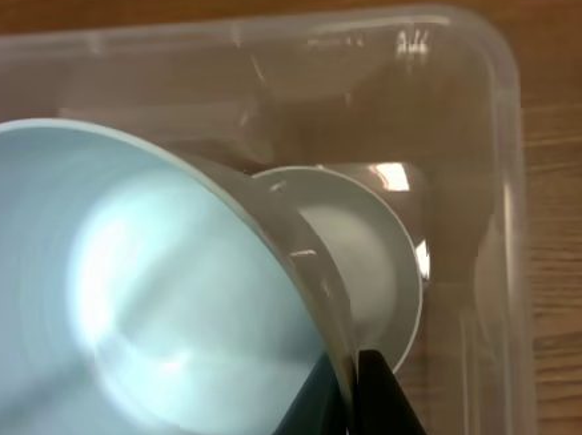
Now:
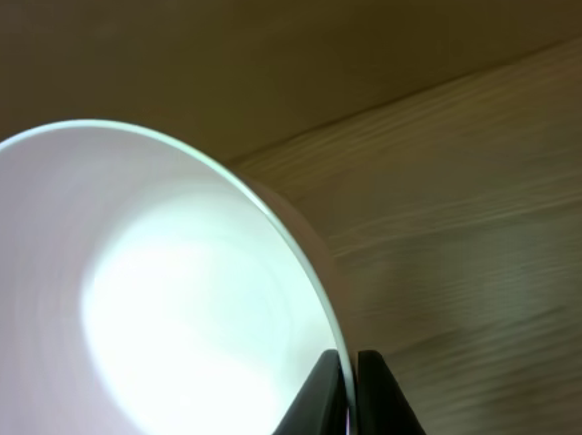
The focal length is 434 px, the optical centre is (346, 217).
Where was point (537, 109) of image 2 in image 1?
out of view
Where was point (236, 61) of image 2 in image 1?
out of view
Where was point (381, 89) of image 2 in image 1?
out of view
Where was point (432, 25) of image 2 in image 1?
out of view
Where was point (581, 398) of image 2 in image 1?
out of view
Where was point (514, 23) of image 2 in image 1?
out of view
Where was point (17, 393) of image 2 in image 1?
out of view
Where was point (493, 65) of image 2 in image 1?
out of view
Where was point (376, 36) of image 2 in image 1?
out of view
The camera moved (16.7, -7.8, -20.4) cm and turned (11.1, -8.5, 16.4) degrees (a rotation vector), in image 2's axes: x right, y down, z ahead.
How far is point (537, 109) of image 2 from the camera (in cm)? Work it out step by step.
Match in image 1: out of view, so can't triangulate
Depth ≈ 42.2 cm
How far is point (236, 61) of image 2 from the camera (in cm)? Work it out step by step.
Match in image 1: out of view, so can't triangulate
Depth ≈ 37.3 cm
